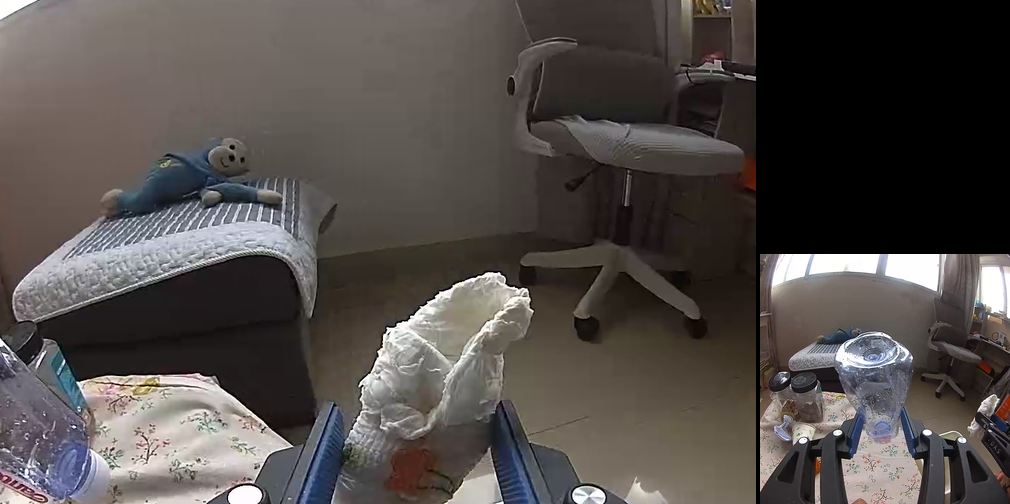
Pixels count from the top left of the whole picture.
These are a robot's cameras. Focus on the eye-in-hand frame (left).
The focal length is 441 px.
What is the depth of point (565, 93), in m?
1.013
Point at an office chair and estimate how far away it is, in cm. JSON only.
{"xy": [618, 141], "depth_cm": 75.5}
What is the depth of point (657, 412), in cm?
77.5
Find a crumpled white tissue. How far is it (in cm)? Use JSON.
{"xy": [442, 383], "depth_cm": 10.8}
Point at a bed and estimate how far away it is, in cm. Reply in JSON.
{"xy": [185, 263], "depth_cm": 58.3}
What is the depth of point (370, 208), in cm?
127.6
